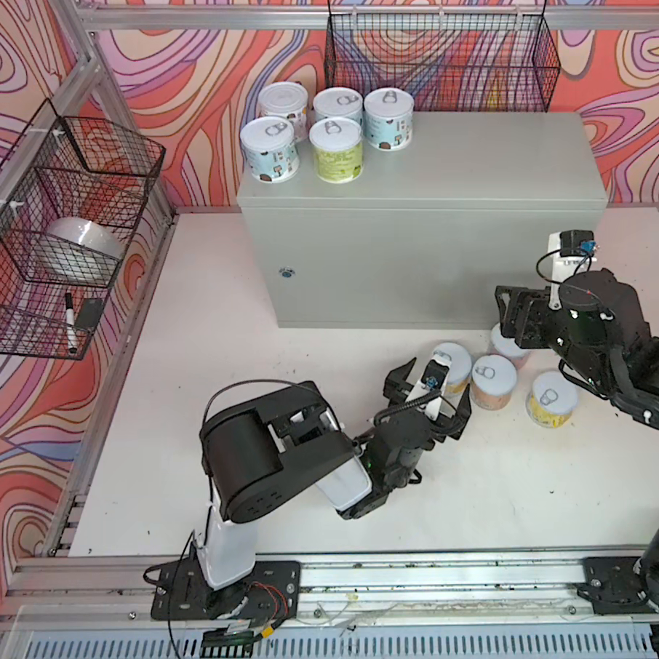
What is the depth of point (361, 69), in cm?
102.5
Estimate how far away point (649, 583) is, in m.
0.67
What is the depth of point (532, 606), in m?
0.74
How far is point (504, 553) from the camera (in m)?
0.79
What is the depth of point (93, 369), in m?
0.99
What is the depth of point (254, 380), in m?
0.52
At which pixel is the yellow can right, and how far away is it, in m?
(551, 401), 0.879 m
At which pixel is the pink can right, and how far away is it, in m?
(501, 344), 0.950 m
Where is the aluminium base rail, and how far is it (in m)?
(151, 611), 0.726 m
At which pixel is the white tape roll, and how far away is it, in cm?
(75, 247), 70.7 cm
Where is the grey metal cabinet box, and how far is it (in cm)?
(485, 185), 78.5 cm
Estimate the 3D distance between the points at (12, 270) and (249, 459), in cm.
49.3
